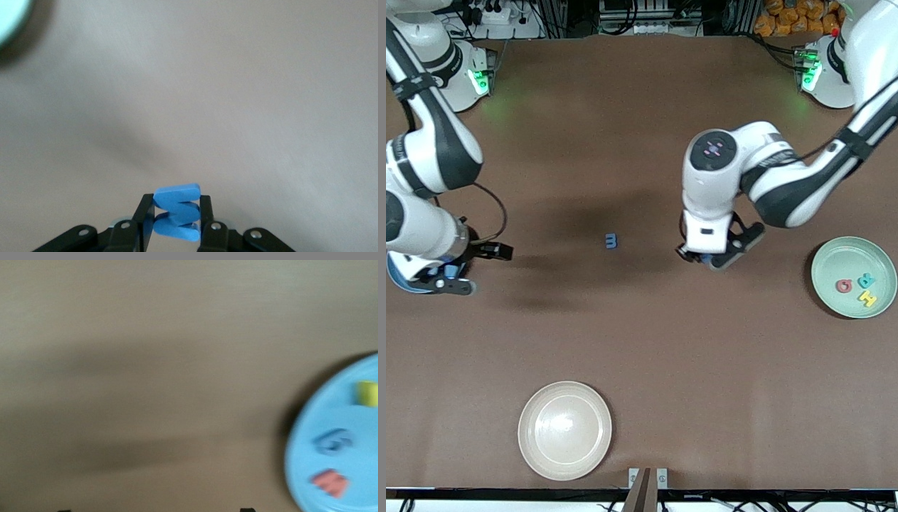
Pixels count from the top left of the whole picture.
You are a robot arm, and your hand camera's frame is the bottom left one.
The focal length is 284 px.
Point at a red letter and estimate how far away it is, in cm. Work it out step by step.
Pixel: (330, 484)
Edges: (324, 490), (336, 471)
Size in the image = √((336 − 324)² + (490 − 471)²) = 22 px
Actual size ≈ 2.4 cm
Distance from the camera = focal length × actual size / size in the image = 284 × 2.4 / 22 = 31.0 cm
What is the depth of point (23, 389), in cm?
27.8
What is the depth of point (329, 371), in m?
0.265
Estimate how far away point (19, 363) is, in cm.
27.1
